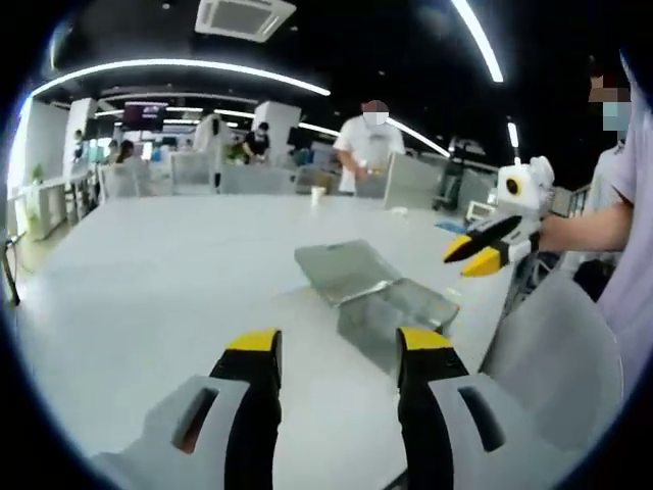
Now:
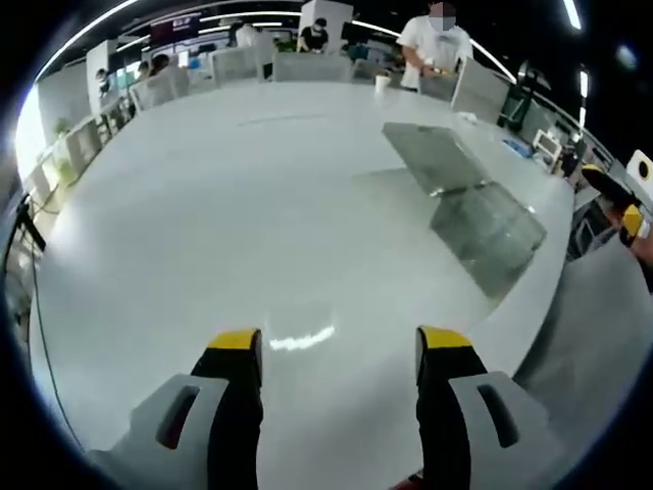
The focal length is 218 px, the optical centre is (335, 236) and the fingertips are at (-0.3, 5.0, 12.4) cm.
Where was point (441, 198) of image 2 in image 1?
[341, 308]
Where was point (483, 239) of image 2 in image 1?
[389, 333]
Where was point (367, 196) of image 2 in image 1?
[284, 310]
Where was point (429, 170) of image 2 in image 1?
[333, 285]
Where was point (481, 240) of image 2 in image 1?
[387, 334]
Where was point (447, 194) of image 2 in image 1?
[351, 301]
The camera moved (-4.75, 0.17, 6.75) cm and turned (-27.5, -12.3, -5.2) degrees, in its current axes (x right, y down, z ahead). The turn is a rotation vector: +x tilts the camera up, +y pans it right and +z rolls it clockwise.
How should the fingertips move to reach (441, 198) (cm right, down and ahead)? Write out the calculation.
In image 1: (341, 308)
Lens distortion: too large to triangulate
Depth ≈ 20.6 cm
Right of the camera ≈ 11.1 cm
Down from the camera ≈ -3.9 cm
From the fingertips = (right, down, depth) - fingertips = (11.1, -3.9, 20.6) - (-0.3, 5.0, 12.4) = (11.4, -8.9, 8.2) cm
Is that point where the fingertips would close? no
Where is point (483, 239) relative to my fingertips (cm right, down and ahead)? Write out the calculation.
In image 1: (389, 333)
Lens distortion: too large to triangulate
Depth ≈ 21.6 cm
Right of the camera ≈ 17.6 cm
Down from the camera ≈ 0.4 cm
From the fingertips = (right, down, depth) - fingertips = (17.6, 0.4, 21.6) - (-0.3, 5.0, 12.4) = (17.9, -4.6, 9.2) cm
Is that point where the fingertips would close? no
